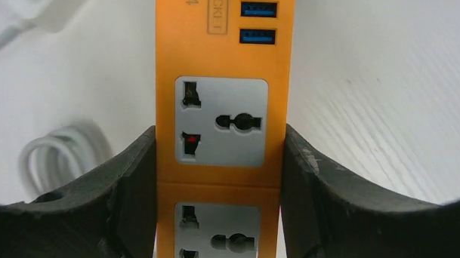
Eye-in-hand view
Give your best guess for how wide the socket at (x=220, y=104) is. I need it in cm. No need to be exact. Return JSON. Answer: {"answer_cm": 3}
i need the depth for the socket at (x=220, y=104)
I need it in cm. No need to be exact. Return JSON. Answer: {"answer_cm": 12}
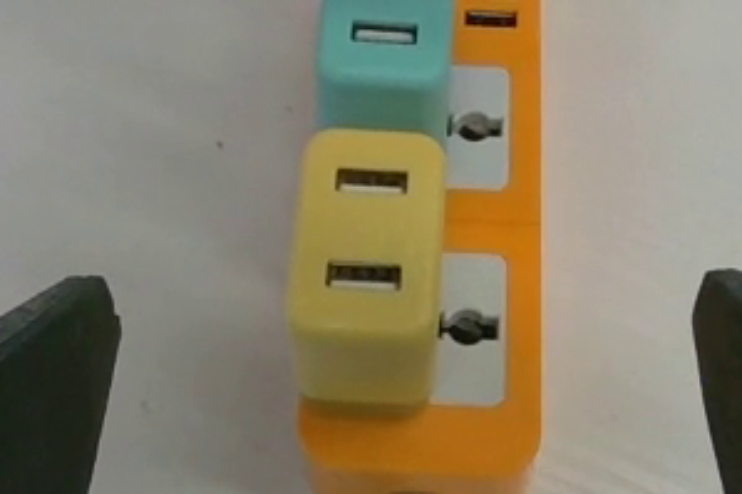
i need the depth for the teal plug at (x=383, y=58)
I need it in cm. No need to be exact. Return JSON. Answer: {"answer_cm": 20}
